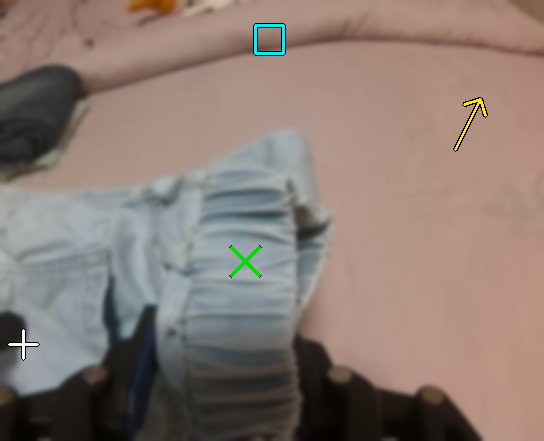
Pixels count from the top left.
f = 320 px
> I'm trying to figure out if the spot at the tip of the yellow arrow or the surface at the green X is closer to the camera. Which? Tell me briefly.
The surface at the green X.
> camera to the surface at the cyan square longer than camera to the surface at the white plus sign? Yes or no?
Yes
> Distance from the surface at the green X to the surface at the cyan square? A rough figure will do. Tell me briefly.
approx 560 mm
